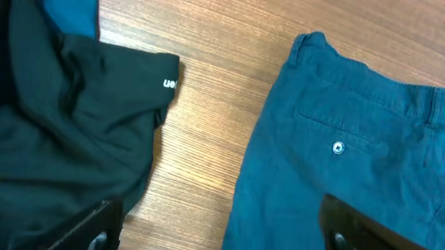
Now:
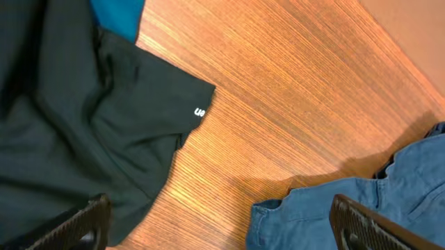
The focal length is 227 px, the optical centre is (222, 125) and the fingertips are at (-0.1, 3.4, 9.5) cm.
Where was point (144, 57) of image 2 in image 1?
[107, 49]
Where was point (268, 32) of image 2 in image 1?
out of view
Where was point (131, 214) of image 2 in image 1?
[125, 191]
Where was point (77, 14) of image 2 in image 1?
[34, 25]
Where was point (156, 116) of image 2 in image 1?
[129, 98]
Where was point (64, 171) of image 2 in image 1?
[55, 164]
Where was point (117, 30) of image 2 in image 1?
[78, 31]
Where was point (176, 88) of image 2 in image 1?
[142, 68]
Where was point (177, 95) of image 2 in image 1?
[143, 73]
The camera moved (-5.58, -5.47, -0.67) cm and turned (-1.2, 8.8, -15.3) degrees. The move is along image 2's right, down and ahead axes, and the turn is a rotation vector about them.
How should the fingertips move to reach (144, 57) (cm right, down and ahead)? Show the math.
In image 1: (107, 49)
Lens distortion: small
Corrected for the turn = (107, 49) rotated by (1.2, -8.8, 15.3) degrees = (87, 1)
Parallax in x = 87 - 144 = -57 px
Pixels from centre = 87 - 222 = -135 px
Depth = (focal length · move right - pixels from centre · move ahead) / parallax = (227 · (-5.58) - (-135) · (-0.67)) / (-57) = (-1266.66 - 90.45) / (-57) = -1357.11 / (-57) = 23.8 cm
Right of the camera = (x - centre x) · depth / focal length = (144 - 222) · 23.8 / 227 = -8.2 cm
Down from the camera = (y - centre y) · depth / focal length = (57 - 125) · 23.8 / 227 = -7.1 cm
Offset = (right, down, depth) - fingertips = (-8.2, -7.1, 23.8) - (-0.1, 3.4, 9.5) = (-8.1, -10.5, 14.3) cm
Between the fingers? no
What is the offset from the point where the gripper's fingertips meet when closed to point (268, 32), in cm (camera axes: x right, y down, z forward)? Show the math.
In image 1: out of view, so can't triangulate
Depth ≈ 29.2 cm
Right of the camera = (x - centre x) · depth / focal length = (268 - 222) · 29.2 / 227 = 5.9 cm
Down from the camera = (y - centre y) · depth / focal length = (32 - 125) · 29.2 / 227 = -12.0 cm
Offset = (right, down, depth) - fingertips = (5.9, -12.0, 29.2) - (-0.1, 3.4, 9.5) = (6.0, -15.4, 19.7) cm
Between the fingers? no
